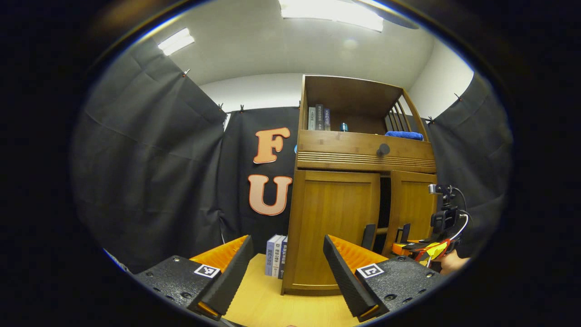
Estimate the distance from the camera to the shoe cabinet at x=363, y=154. Give it in inches.
Answer: Its depth is about 16.9 inches.
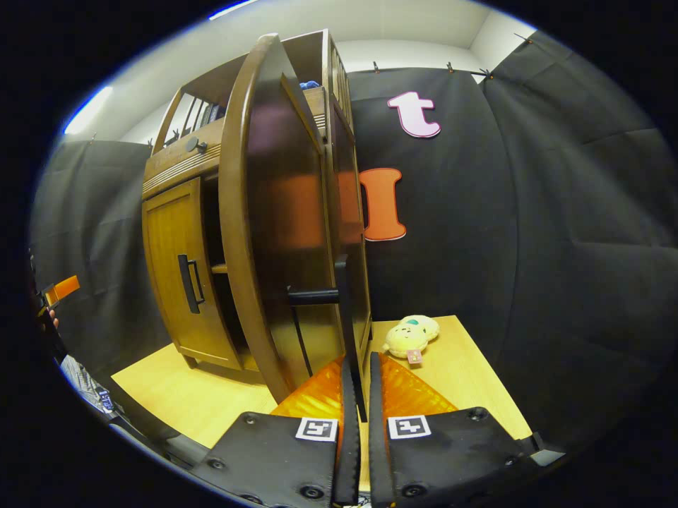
Estimate the distance from the camera to the door at x=272, y=233. Give it in inches.
Answer: Its depth is about 5.4 inches.
